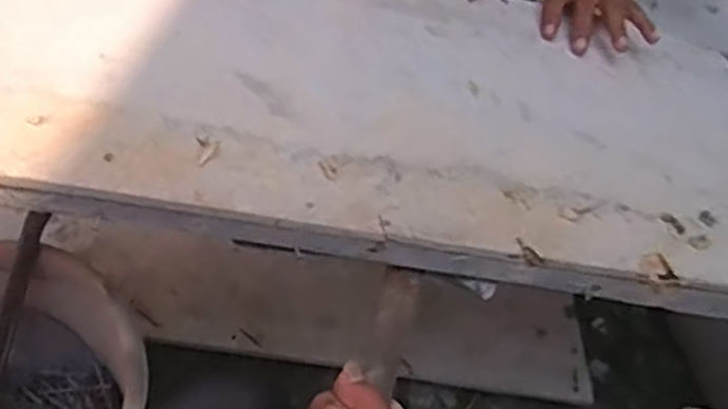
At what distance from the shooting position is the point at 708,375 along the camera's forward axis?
1.00m

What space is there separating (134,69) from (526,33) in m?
0.42

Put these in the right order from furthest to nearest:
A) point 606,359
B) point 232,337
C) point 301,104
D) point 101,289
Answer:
point 606,359
point 232,337
point 101,289
point 301,104

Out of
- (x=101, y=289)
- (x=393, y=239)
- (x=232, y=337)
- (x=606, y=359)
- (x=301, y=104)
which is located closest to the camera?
(x=393, y=239)

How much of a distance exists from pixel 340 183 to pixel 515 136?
7.44 inches

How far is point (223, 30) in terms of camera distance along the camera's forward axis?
66.3cm

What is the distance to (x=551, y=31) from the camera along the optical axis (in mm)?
836

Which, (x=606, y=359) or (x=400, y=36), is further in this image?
(x=606, y=359)

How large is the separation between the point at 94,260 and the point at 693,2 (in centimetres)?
97.7

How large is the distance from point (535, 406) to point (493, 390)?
0.07 metres

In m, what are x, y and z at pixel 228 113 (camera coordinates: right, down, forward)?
(-0.100, -0.067, 0.592)

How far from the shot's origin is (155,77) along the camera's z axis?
58.9cm

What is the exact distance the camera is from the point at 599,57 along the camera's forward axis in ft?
2.75

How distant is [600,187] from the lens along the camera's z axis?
0.68m

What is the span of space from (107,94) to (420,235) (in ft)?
0.79

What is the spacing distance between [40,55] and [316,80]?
217 mm

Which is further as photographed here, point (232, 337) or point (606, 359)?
point (606, 359)

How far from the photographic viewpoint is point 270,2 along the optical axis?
720mm

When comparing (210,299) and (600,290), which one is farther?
(210,299)

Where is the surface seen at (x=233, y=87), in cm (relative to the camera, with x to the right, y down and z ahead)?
(-10.0, -9.0, 61.5)

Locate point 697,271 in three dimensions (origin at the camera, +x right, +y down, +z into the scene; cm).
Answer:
(24.8, 5.0, 65.2)

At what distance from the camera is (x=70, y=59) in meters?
0.57

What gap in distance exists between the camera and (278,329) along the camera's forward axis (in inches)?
35.44
